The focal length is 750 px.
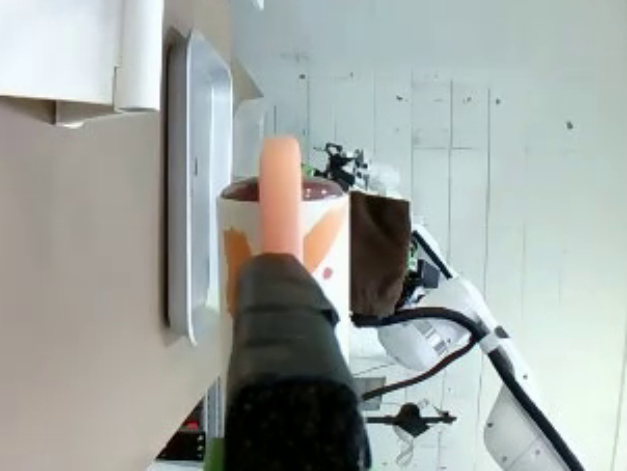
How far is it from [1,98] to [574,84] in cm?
427.9

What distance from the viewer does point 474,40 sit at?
423.8 centimetres

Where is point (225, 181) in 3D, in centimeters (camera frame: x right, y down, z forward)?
(-12.9, -7.9, 109.5)

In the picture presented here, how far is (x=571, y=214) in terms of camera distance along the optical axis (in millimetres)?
4237

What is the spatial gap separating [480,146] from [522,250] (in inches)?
25.26

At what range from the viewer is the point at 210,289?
1.089 m

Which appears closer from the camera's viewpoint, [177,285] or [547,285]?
[177,285]

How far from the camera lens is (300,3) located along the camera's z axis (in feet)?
13.970

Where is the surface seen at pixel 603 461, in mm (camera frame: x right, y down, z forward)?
(1791, 1365, 4235)

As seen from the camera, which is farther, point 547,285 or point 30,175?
point 547,285

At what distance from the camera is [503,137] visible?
13.939 ft

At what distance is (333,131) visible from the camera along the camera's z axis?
4.275 meters

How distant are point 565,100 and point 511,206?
711 millimetres

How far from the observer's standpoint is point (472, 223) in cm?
426.2

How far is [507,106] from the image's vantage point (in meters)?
4.244

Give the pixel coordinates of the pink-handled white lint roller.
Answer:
[277,212]

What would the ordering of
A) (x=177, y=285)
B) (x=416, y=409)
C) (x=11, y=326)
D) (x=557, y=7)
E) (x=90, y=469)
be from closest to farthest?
(x=11, y=326) → (x=90, y=469) → (x=177, y=285) → (x=416, y=409) → (x=557, y=7)

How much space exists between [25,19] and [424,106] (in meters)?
4.015
